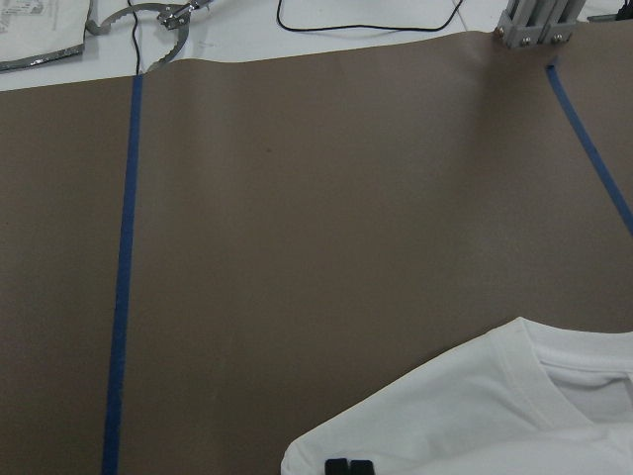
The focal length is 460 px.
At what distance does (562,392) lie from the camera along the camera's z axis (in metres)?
0.298

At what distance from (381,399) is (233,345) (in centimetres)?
10.6

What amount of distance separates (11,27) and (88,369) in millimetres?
593

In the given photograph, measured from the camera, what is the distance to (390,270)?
347 millimetres

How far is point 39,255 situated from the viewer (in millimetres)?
360

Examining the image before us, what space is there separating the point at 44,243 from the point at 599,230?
43.8 cm

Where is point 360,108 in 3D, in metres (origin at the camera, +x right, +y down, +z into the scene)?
(0.040, -0.122, 0.427)

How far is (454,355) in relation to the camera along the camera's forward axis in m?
0.312

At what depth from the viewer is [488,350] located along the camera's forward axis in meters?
0.312

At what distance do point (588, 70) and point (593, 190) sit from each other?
145 mm

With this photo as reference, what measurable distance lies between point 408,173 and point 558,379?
0.623 ft

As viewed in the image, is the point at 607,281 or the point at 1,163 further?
the point at 1,163

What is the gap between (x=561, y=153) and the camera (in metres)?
0.396

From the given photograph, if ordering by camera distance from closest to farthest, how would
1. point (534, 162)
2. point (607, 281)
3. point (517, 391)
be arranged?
point (517, 391)
point (607, 281)
point (534, 162)

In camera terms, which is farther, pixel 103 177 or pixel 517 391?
pixel 103 177

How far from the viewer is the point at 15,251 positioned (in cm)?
36.2

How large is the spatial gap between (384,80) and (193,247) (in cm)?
24.2

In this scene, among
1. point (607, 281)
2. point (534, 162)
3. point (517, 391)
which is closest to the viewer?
point (517, 391)

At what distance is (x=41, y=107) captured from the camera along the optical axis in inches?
17.23

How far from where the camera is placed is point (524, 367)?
0.305 m

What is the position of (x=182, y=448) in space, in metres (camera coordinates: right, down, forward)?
(-0.085, 0.132, 0.290)

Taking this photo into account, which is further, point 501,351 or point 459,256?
point 459,256

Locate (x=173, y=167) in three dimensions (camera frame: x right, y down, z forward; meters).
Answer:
(-0.124, -0.063, 0.398)
